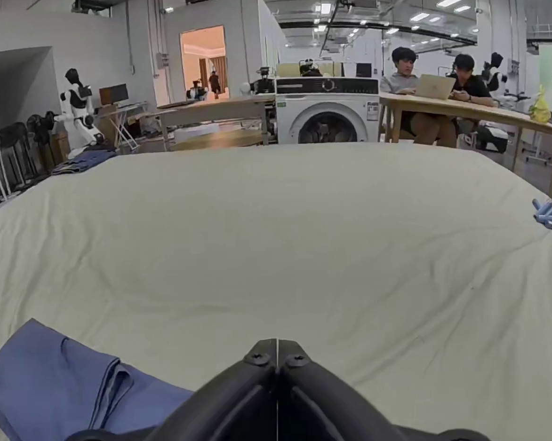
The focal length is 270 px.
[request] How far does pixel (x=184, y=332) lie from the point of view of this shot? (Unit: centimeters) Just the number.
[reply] 27.5
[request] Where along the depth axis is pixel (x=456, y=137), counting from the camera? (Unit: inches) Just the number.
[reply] 64.6
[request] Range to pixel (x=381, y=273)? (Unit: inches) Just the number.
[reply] 13.6
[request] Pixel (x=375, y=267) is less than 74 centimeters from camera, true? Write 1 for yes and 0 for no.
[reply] 1
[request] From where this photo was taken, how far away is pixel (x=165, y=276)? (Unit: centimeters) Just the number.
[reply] 36.3
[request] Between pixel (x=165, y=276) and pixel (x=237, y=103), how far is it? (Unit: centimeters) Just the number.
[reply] 133.3
